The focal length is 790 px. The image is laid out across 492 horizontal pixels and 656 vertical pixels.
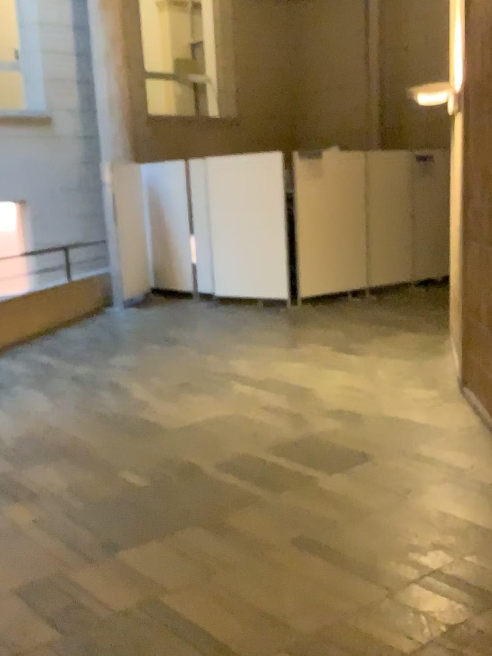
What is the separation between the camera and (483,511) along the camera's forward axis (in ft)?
11.4

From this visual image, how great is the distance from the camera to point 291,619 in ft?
8.85

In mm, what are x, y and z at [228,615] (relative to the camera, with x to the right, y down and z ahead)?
(-62, 1007, 2747)

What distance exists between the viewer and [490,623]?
258cm

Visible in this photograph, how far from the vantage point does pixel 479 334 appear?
15.4 ft

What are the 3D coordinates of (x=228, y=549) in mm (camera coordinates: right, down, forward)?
(-74, 917, 3266)

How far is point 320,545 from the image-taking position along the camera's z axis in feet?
10.7

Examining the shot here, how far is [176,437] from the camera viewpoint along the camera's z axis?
4718 millimetres

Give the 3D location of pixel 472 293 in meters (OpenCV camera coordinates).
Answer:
(1.38, -0.21, 4.81)

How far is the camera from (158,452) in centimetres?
448

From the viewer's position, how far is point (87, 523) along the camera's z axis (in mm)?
3602

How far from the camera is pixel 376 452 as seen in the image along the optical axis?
4.29 m
